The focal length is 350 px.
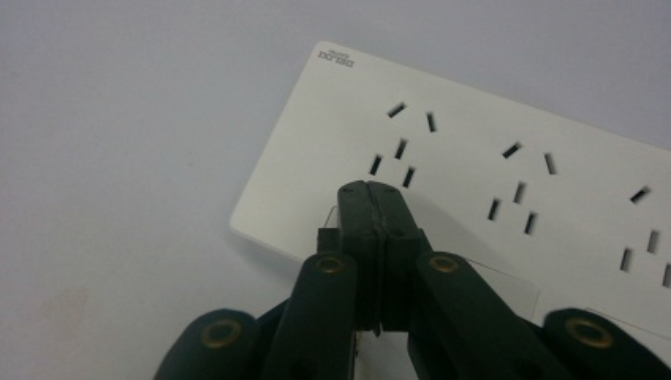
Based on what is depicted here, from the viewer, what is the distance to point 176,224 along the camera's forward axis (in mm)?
154

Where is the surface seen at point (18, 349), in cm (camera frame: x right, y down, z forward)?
(-13.5, 6.8, 14.6)

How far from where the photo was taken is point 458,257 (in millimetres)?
74

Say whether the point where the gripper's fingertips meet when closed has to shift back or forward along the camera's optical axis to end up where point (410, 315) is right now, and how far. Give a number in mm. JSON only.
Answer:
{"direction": "back", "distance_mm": 37}

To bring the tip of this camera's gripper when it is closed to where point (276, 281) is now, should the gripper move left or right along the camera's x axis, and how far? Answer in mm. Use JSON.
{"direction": "left", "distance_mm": 33}

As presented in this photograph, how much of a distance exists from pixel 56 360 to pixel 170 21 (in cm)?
16.9

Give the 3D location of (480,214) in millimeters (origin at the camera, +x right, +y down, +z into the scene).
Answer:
(51, 9, 120)

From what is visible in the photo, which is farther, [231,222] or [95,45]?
[95,45]

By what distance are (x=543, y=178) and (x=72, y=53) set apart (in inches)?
9.20

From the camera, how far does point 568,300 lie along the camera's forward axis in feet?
0.364

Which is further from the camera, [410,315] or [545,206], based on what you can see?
[545,206]

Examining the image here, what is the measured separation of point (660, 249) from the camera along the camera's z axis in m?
0.112

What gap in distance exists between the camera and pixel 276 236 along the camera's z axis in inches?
4.91

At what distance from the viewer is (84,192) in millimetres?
162

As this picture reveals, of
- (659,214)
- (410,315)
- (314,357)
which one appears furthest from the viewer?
(659,214)

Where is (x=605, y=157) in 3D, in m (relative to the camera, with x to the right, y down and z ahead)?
(0.096, -0.011, 0.121)

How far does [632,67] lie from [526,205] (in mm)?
97

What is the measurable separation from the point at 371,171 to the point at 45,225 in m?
0.154

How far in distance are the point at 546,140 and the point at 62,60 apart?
9.26 inches

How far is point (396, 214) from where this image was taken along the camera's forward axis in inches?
3.27

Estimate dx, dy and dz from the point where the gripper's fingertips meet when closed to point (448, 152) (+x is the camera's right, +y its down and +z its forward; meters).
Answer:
(0.033, -0.020, 0.014)

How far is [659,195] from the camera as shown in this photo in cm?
11.6

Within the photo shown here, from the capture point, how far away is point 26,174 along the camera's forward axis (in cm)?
16.7

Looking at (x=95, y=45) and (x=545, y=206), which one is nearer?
(x=545, y=206)

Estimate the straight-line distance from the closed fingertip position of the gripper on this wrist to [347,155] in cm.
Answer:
2.6

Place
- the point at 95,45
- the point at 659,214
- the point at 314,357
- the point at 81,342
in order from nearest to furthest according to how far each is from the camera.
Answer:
1. the point at 314,357
2. the point at 659,214
3. the point at 81,342
4. the point at 95,45
